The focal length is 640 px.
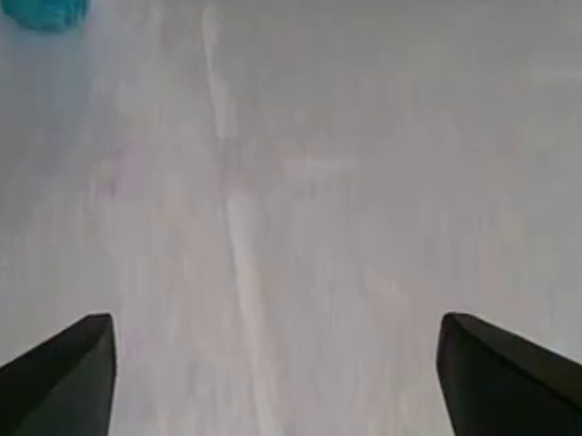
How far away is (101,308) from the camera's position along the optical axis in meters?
0.363

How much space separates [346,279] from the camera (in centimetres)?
42.1

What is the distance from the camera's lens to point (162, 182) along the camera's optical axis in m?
0.392

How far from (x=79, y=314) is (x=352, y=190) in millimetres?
195

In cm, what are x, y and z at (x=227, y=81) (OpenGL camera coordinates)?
(-4.3, 9.0, -42.2)

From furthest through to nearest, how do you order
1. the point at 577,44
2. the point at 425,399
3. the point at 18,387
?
1. the point at 577,44
2. the point at 425,399
3. the point at 18,387

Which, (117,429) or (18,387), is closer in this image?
(18,387)

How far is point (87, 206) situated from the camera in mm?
373

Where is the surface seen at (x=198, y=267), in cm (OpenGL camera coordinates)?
(-5.8, -3.0, -38.9)

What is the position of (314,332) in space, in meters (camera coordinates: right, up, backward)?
(0.014, -0.072, -0.406)

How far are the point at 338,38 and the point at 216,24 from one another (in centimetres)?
8.8

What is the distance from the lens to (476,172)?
18.65 inches

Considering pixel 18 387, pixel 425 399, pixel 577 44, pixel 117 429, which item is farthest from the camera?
pixel 577 44

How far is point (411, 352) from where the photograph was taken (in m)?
0.426

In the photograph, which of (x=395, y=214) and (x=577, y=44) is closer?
(x=395, y=214)

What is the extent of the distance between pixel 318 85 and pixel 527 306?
0.695 ft

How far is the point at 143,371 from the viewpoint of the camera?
0.364 meters

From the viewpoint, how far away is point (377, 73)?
0.463m

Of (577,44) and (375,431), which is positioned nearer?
(375,431)

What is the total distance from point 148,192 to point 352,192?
13.6 cm

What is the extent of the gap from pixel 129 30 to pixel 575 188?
34.3 centimetres

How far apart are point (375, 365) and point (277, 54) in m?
0.217

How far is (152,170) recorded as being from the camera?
39.2 cm
